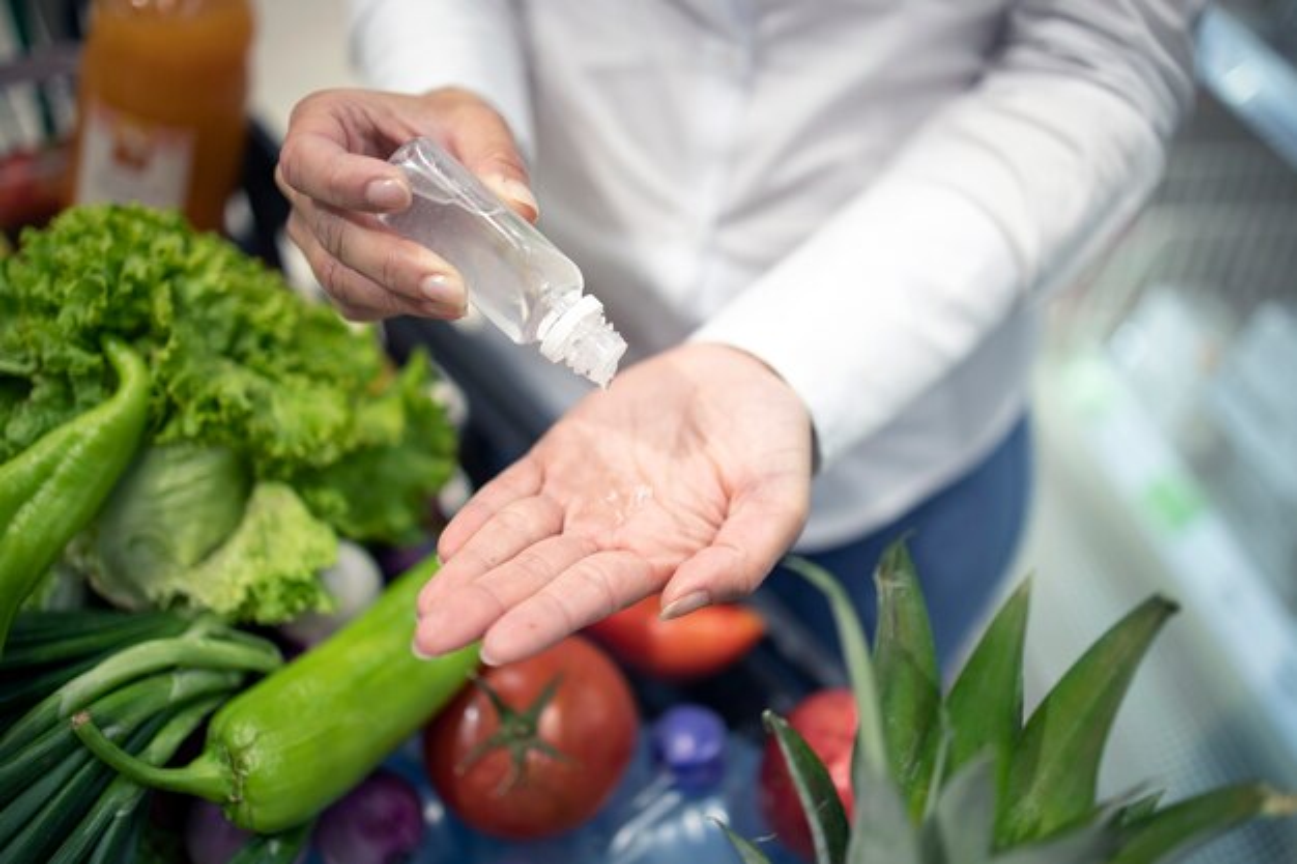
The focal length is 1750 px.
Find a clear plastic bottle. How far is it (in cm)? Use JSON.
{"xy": [504, 264], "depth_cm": 59.5}
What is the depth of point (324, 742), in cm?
62.6
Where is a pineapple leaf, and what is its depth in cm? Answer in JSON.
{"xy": [906, 676], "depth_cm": 56.4}
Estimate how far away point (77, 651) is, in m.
0.622
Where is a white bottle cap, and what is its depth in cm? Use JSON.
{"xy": [583, 338], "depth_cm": 58.3}
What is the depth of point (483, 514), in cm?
60.4
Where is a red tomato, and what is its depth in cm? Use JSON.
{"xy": [539, 746], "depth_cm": 67.5}
